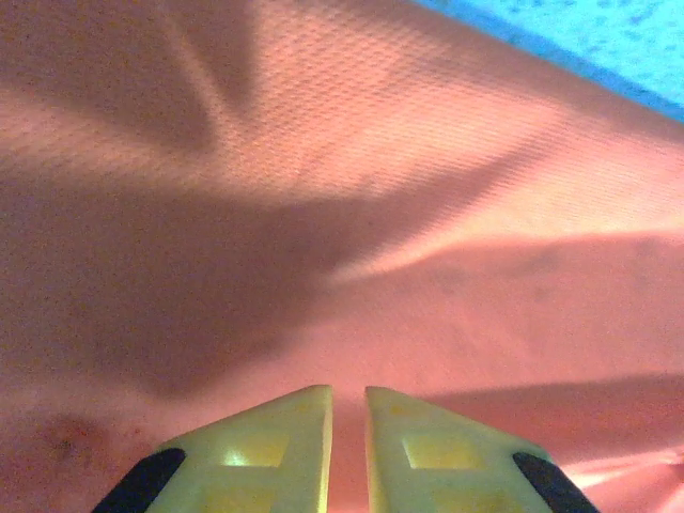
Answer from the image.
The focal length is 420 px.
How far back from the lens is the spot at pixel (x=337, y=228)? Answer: 0.10 metres
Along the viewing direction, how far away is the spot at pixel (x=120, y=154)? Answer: 0.08 metres
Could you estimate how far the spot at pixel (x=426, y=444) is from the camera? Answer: 0.07 metres
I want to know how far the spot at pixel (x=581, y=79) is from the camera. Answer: 0.11 metres
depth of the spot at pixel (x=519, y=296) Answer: 0.13 metres
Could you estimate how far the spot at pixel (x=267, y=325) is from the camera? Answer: 0.10 metres
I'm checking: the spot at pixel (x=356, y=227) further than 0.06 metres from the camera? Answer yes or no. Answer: Yes
